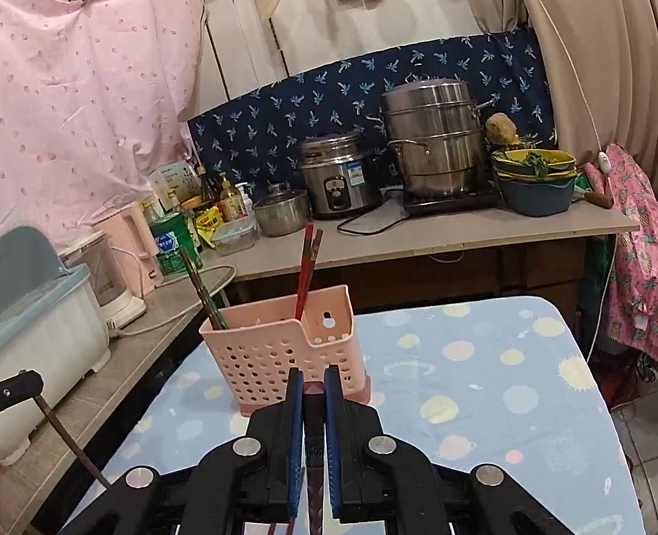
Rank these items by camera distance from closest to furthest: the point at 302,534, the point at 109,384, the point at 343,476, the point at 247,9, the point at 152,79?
the point at 343,476, the point at 302,534, the point at 109,384, the point at 152,79, the point at 247,9

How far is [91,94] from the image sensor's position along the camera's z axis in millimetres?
831

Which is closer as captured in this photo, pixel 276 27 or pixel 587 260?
pixel 587 260

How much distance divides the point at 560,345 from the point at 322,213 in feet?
2.731

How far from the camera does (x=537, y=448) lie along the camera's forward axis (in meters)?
0.277

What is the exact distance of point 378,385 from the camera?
445mm

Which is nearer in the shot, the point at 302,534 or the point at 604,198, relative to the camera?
the point at 302,534

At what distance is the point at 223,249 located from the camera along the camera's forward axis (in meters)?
1.043

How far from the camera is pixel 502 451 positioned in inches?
11.48

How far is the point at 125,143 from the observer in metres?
1.022

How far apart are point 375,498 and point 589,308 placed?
1100 millimetres

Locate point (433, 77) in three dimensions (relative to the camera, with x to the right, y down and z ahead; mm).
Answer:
(375, -685, 1069)

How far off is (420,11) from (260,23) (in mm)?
652

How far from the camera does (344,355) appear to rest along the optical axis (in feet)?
1.284

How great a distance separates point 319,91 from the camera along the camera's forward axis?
1.175m

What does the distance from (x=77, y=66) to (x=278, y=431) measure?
1.264 m

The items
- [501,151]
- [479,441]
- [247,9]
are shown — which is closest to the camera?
[479,441]

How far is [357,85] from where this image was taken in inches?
44.77

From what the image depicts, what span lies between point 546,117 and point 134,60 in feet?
4.808

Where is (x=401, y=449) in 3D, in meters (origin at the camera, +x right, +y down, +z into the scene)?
(0.017, 0.040, 0.069)

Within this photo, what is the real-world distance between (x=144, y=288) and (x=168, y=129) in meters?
0.710

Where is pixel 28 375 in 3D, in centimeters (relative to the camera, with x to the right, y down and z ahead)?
(-21.6, 7.3, 16.9)

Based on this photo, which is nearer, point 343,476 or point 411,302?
point 343,476
